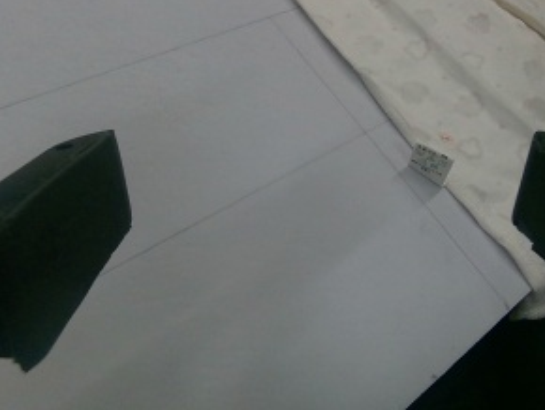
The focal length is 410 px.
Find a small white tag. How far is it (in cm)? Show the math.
Position in the image: (429, 160)
Edges: (411, 154), (448, 173)
Apparent size = √((448 - 411)² + (173 - 154)²) = 42 px
Actual size ≈ 1.9 cm
Depth = focal length × actual size / apparent size = 410 × 1.9 / 42 = 18.5 cm
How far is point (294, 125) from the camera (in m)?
0.208
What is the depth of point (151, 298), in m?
0.158
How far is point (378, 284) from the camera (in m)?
0.177
